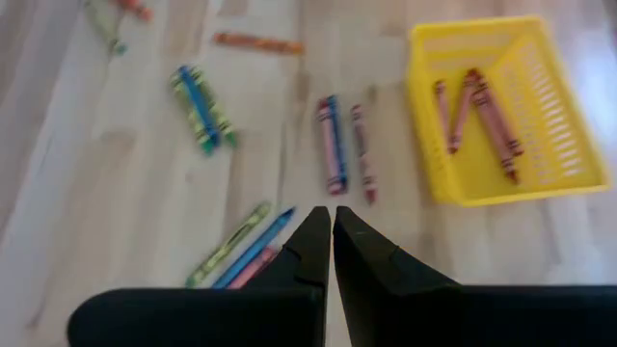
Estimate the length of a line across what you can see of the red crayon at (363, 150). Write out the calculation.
Real size ≈ 9.0 cm
Opposite edges: (356, 105), (372, 203)
Size in pixels = √((372 - 356)² + (203 - 105)²) = 99 px
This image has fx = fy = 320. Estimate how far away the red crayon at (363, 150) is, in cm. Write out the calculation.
Depth = focal length · real size / size in pixels = 320 · 9.0 / 99 = 29.1 cm
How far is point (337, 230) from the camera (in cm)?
9.0
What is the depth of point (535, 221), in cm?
26.3
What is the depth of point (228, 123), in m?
0.28
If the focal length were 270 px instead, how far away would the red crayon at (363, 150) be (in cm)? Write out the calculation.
Depth = focal length · real size / size in pixels = 270 · 9.0 / 99 = 24.5 cm
